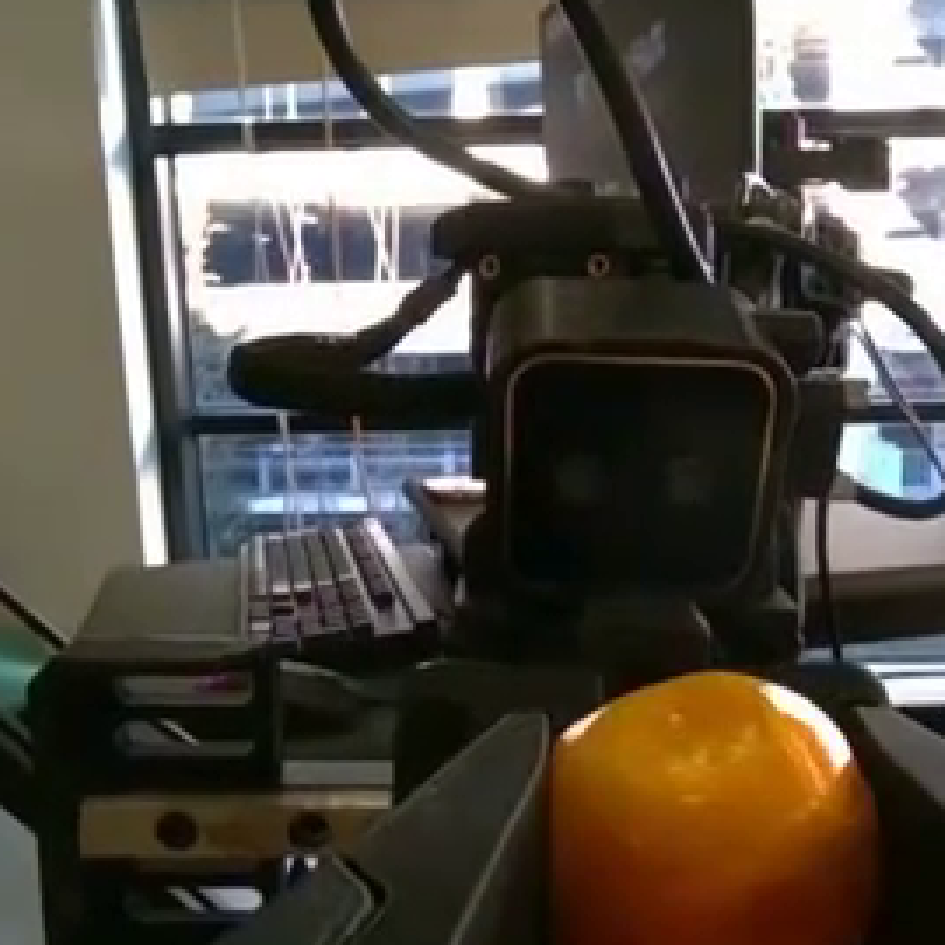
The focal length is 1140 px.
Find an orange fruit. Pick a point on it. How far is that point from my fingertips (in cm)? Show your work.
Where the fingertips would meet: at (716, 746), depth ≈ 10.9 cm
Orange fruit: at (712, 799), depth ≈ 8.5 cm
Ahead = object depth − fingertip depth = 8.5 − 10.9 = -2.4 cm
Right of the fingertips ≈ -0.3 cm
Down from the fingertips ≈ 0.0 cm
Distance = √(ahead² + right² + down²) = √((-2.4)² + (-0.3)² + 0.0²) = 2.4 cm
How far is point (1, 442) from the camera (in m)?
3.19
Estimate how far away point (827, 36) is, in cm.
317.5
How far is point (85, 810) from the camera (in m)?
0.17
